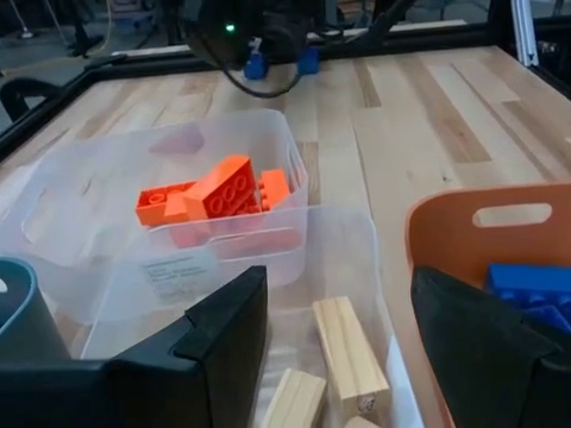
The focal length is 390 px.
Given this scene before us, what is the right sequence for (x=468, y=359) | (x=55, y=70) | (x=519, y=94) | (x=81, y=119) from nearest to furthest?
(x=468, y=359) < (x=519, y=94) < (x=81, y=119) < (x=55, y=70)

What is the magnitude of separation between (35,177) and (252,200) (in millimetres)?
163

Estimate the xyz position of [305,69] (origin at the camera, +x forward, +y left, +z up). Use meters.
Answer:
(0.633, -0.033, 0.237)

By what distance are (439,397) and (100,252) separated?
28.6cm

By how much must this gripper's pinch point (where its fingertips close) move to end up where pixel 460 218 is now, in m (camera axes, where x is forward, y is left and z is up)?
(0.118, -0.091, 0.018)

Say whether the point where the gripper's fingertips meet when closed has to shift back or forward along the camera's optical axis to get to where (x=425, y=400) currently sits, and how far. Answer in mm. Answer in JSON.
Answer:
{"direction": "forward", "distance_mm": 98}

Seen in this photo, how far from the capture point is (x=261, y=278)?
0.096 metres

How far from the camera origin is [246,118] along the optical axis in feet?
1.129

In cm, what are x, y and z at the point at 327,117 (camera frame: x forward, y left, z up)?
(49.9, -5.5, 12.5)

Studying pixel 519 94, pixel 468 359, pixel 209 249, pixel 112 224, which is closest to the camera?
pixel 468 359

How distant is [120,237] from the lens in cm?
35.2

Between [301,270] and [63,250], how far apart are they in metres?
0.224

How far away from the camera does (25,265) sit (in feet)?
0.688

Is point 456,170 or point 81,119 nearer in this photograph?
point 456,170

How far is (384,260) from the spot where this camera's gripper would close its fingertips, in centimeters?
19.3

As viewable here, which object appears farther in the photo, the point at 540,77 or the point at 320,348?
the point at 540,77

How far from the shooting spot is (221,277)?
25.5cm

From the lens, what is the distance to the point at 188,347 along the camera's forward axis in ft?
0.204

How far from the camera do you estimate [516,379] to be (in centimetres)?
6.0

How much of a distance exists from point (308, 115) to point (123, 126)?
0.858ft

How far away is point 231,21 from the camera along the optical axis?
45.3 centimetres

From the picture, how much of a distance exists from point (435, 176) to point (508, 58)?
0.375 meters

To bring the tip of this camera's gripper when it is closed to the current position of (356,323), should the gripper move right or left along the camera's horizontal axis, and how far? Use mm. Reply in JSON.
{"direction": "right", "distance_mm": 27}

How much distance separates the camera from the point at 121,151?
35.1cm

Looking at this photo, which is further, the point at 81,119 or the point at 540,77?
the point at 81,119

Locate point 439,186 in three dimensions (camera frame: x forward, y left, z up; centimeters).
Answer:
(35.8, -14.6, 2.6)

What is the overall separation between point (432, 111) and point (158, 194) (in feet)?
1.131
